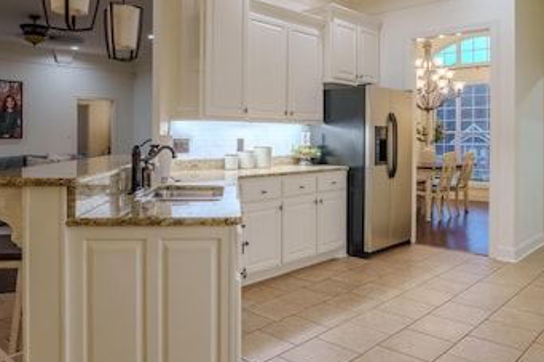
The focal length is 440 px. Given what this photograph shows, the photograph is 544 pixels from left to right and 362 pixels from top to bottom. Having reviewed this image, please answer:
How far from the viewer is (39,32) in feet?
18.7

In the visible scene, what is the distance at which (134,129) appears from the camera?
9.97m

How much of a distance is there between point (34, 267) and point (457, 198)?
6.42 meters

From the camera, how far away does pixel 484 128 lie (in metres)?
8.36

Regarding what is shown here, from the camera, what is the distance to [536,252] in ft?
15.6

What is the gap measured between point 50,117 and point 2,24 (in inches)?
85.4

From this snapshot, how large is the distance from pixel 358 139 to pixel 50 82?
6782mm

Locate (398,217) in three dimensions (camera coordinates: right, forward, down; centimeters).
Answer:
(138, 487, 38)

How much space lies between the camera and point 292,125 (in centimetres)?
473

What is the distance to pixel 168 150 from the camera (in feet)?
9.87

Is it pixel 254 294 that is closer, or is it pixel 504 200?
pixel 254 294

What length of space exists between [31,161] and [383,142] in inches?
237

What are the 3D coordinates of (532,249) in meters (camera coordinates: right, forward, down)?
(2.78, 4.77, 0.70)

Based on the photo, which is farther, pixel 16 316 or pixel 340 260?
pixel 340 260

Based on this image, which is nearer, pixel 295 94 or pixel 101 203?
pixel 101 203

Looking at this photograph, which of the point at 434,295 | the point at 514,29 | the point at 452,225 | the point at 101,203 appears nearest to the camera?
the point at 101,203

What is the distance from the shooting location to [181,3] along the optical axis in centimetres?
353

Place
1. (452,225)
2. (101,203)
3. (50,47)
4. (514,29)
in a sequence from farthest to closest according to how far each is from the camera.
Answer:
(50,47) → (452,225) → (514,29) → (101,203)

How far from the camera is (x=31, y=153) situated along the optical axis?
8319 mm

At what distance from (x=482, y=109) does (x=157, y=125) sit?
277 inches

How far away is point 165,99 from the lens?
11.7 ft

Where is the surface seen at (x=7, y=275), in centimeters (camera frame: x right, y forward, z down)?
(-241, 412, 83)

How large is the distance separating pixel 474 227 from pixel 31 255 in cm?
574
